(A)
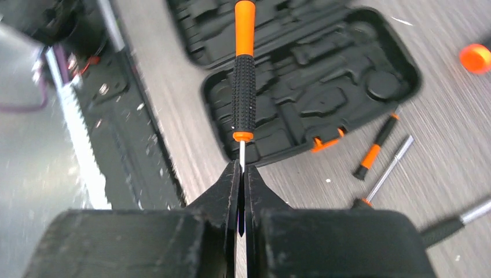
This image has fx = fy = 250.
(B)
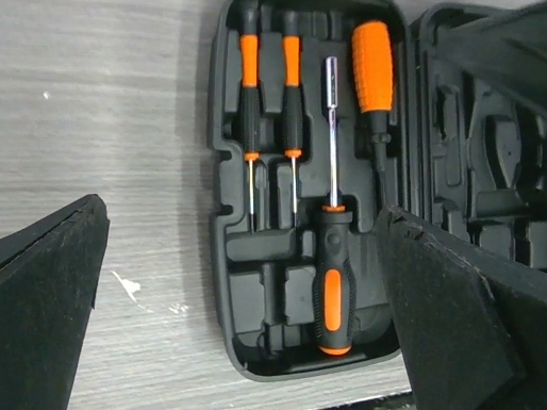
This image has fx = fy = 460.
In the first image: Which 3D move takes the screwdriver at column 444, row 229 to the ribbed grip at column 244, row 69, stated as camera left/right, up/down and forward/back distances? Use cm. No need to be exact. left: 23, up: 14, back: 16
